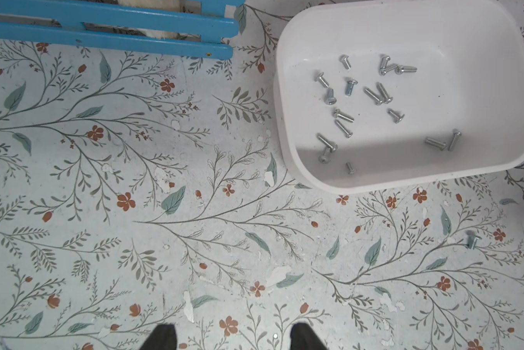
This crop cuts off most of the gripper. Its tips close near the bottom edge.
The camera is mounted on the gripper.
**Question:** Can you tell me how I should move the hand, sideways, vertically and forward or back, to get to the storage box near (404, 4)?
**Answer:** right: 6.1 inches, up: 4.9 inches, forward: 8.9 inches

